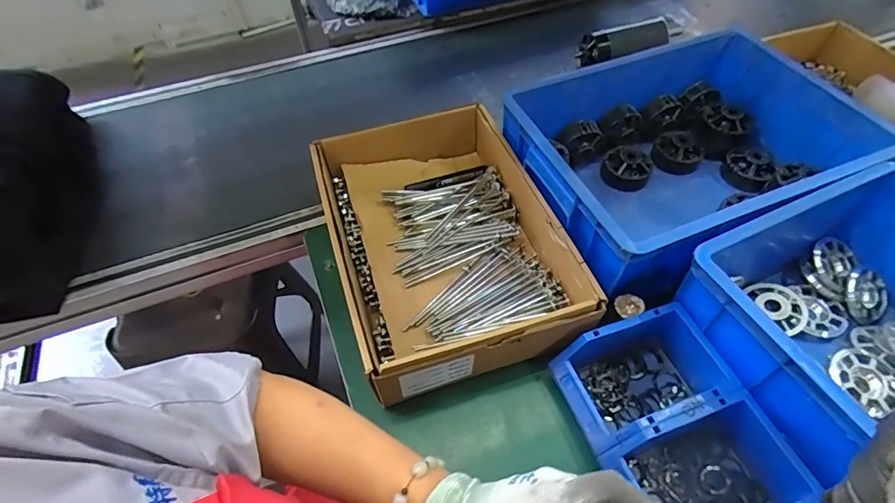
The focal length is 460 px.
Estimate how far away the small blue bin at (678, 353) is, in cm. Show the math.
Edge pixels: (568, 404), (707, 340)
True size ≈ 16.7 cm
Size in pixels = √((707 - 568)² + (404 - 340)²) = 153 px
Distance from the camera = focal length × true size / size in pixels = 460 × 16.7 / 153 = 50.2 cm
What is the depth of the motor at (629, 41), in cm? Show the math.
Edge pixels: (574, 56), (683, 29)
True size ≈ 22.0 cm
Size in pixels = √((683 - 574)² + (56 - 29)²) = 112 px
Distance from the camera = focal length × true size / size in pixels = 460 × 22.0 / 112 = 90.4 cm
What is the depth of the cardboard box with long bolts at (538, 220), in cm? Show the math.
Edge pixels: (406, 119), (490, 371)
True size ≈ 35.1 cm
Size in pixels = √((490 - 406)² + (371 - 119)²) = 266 px
Distance from the camera = focal length × true size / size in pixels = 460 × 35.1 / 266 = 60.7 cm
